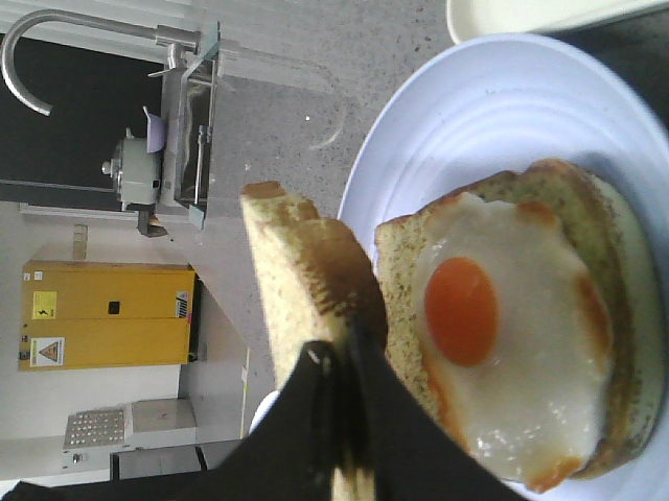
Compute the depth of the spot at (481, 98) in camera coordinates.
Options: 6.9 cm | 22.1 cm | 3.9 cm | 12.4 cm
22.1 cm

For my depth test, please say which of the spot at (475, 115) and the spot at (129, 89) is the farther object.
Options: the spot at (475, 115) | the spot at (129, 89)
the spot at (129, 89)

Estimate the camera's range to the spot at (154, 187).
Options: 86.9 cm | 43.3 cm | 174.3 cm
174.3 cm

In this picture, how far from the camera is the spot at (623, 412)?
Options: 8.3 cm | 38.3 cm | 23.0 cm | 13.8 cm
13.8 cm

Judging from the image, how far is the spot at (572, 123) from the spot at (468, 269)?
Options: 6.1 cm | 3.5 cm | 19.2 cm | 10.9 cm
6.1 cm

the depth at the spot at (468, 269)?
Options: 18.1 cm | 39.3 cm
18.1 cm

